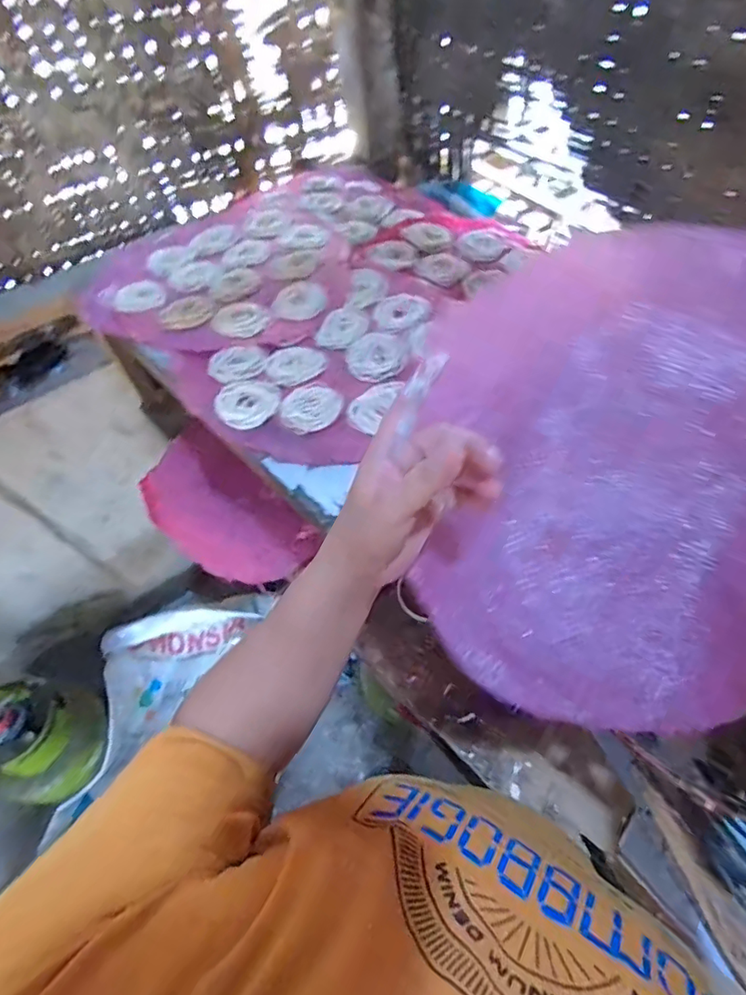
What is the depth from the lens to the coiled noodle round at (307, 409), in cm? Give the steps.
Edge pixels: (279, 408), (343, 408)
Actual size across the line of sight ≈ 7.2 cm
Size in the image = 343 - 279 = 64 px
Focal length ≈ 510 px
Distance = focal length * actual size / size in the image = 510 * 7.2 / 64 = 57.4 cm
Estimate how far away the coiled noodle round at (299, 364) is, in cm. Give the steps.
Edge pixels: (265, 374), (326, 355)
Actual size across the line of sight ≈ 7.8 cm
Size in the image = sqrt((326 - 265)^2 + (374 - 355)^2) = 64 px
Distance = focal length * actual size / size in the image = 510 * 7.8 / 64 = 62.2 cm
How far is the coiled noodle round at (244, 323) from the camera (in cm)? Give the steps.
Edge pixels: (210, 321), (270, 321)
Actual size across the line of sight ≈ 7.7 cm
Size in the image = 270 - 210 = 60 px
Distance = focal length * actual size / size in the image = 510 * 7.7 / 60 = 65.5 cm
